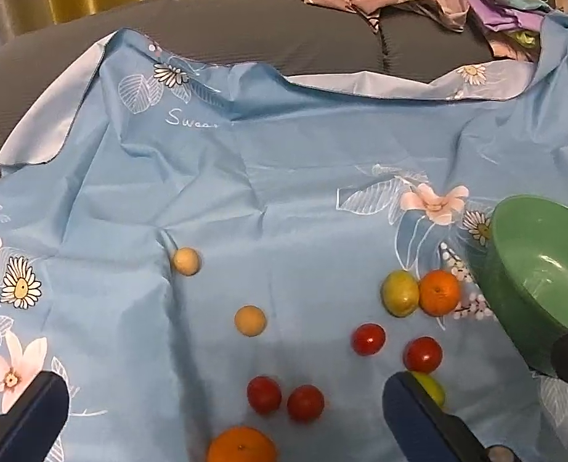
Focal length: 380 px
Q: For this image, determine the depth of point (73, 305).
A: 12.6 in
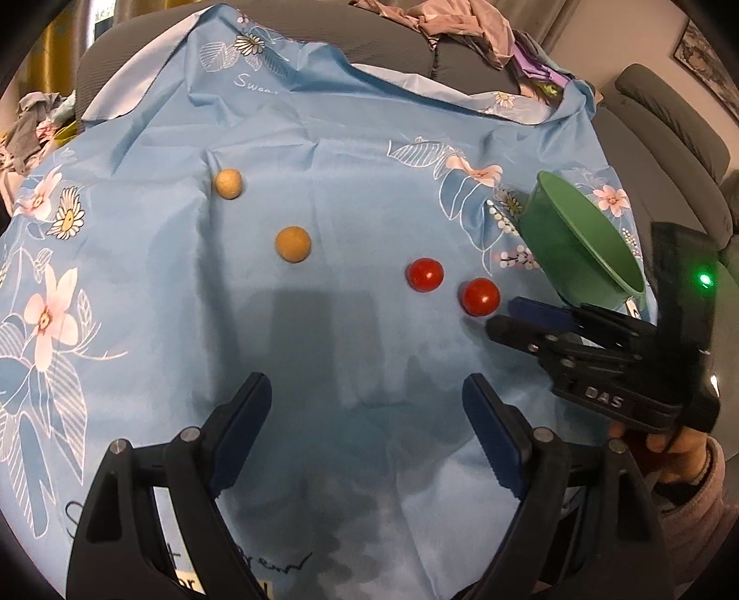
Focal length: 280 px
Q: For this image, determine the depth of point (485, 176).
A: 12.3 in
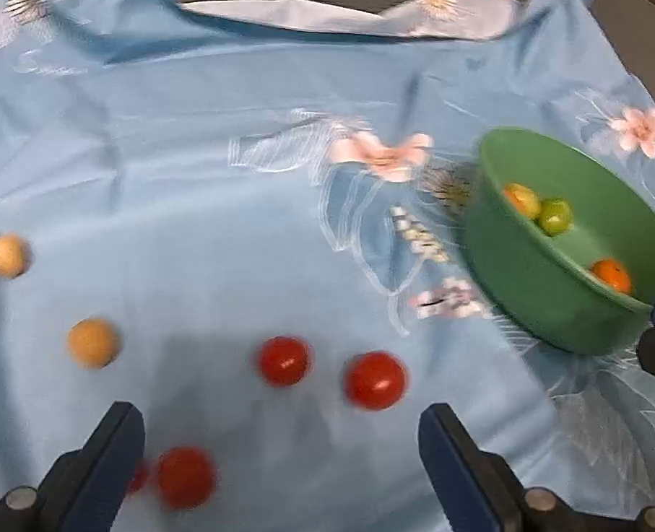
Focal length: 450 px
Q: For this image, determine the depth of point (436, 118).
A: 18.6 in
